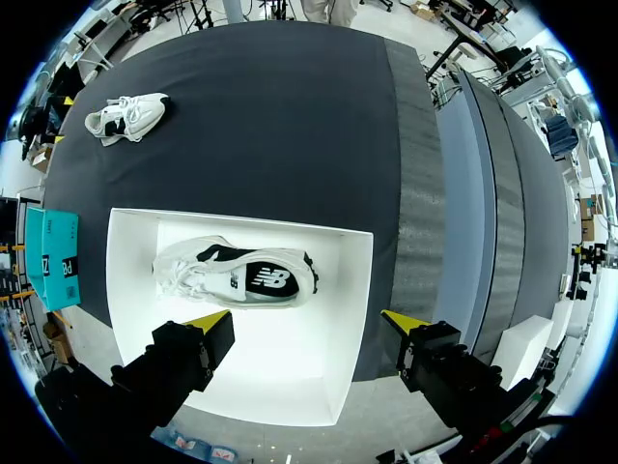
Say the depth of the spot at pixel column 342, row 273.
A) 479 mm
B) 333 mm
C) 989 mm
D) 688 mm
B

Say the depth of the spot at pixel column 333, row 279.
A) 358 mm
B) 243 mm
A

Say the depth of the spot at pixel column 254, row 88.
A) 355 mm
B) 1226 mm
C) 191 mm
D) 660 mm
A

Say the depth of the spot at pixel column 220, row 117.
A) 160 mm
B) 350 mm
B

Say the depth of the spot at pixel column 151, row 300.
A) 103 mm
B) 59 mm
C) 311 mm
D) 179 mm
C

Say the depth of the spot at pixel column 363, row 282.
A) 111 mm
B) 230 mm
B

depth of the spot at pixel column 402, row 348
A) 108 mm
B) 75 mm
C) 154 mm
B

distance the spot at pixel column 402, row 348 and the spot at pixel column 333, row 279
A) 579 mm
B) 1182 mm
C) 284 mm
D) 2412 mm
C

